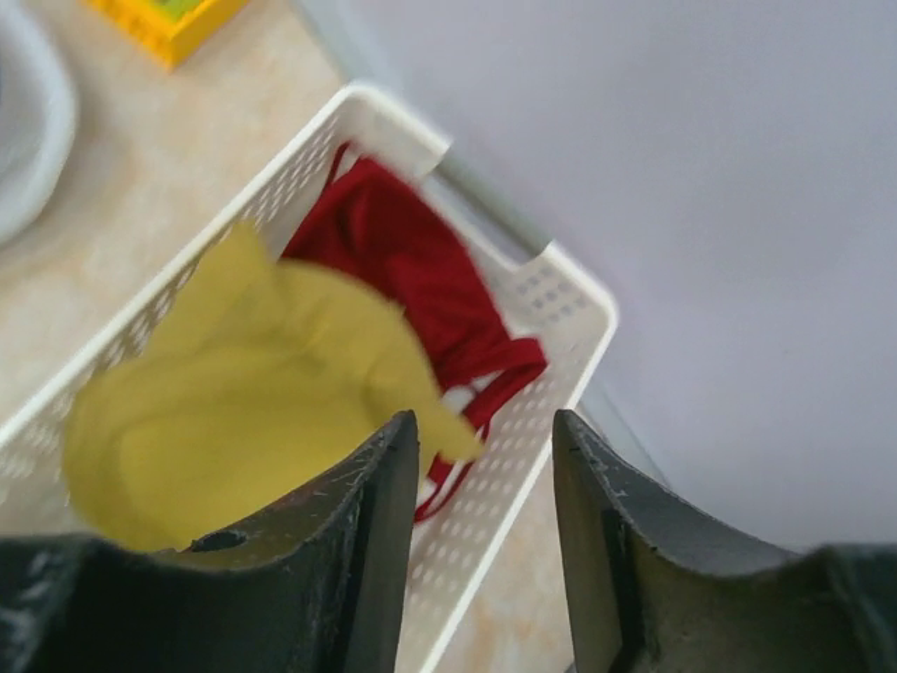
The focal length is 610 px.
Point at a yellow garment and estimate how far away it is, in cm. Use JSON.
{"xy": [281, 365], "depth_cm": 25.2}
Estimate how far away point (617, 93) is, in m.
0.32
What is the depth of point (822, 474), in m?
0.38
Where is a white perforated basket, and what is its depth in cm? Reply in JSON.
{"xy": [4, 497], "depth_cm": 25.6}
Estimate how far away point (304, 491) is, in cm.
9.4
